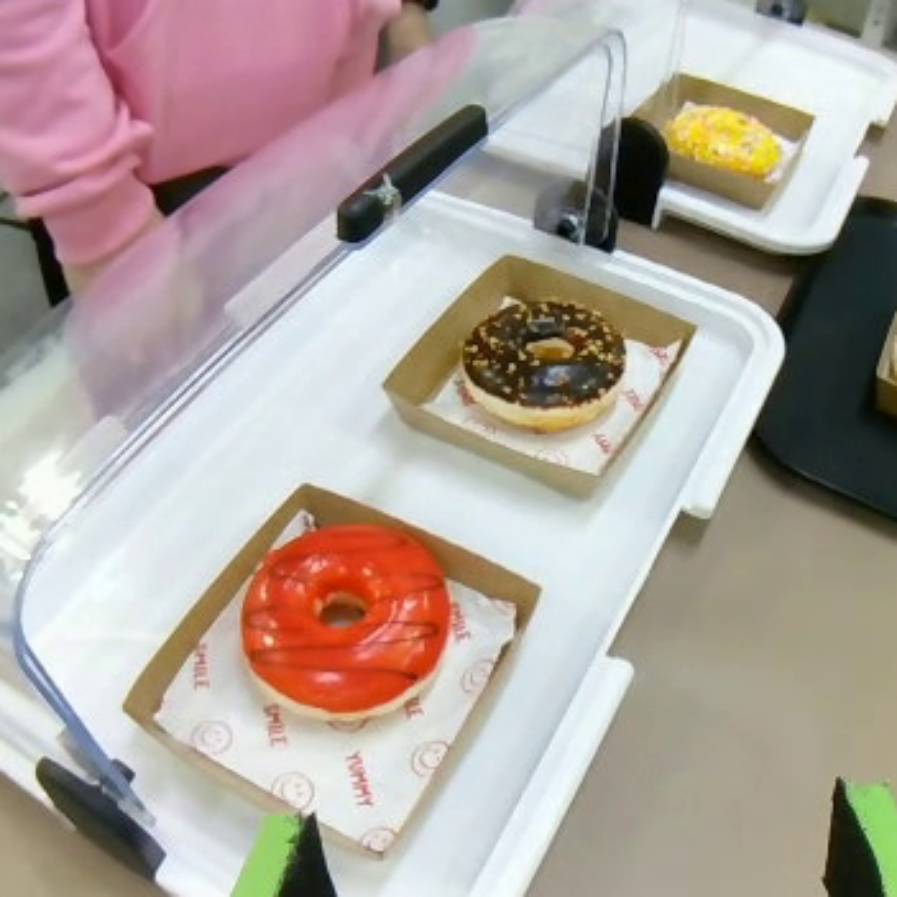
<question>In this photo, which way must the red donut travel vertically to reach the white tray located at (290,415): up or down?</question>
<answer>up</answer>
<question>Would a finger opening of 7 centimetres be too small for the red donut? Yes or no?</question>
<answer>Yes.</answer>
